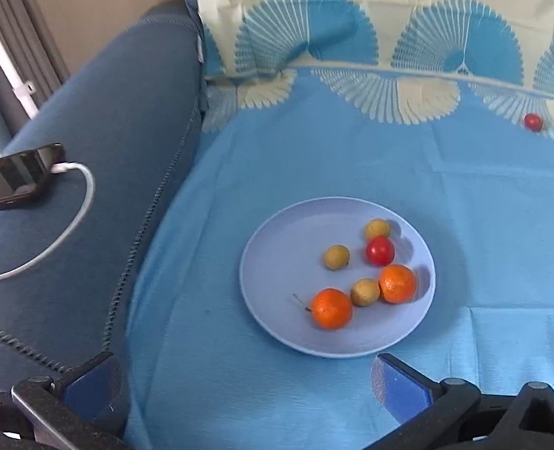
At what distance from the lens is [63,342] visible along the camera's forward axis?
0.274m

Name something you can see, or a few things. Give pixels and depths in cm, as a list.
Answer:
- blue bedspread (493,254): 40.0 cm

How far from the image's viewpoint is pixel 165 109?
0.515m

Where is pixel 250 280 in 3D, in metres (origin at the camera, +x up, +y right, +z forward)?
(-0.056, -0.026, 0.387)

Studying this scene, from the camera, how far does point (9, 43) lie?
0.694 meters

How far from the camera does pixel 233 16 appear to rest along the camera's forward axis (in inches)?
23.91

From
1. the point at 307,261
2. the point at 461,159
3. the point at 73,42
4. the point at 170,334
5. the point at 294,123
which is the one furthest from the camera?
the point at 73,42

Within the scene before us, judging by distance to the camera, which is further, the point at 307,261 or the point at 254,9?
the point at 254,9

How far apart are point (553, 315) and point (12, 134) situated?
1090 millimetres

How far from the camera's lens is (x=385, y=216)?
42.9 cm

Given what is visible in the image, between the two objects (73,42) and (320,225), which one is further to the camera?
(73,42)

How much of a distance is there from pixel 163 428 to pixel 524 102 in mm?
763

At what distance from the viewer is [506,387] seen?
29.4 centimetres

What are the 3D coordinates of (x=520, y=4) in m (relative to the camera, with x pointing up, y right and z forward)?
(0.433, 0.470, 0.538)

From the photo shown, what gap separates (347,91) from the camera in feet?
2.013

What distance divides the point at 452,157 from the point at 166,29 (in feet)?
1.729

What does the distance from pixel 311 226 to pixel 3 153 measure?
1.241 feet

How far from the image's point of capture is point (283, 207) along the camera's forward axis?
48.3cm
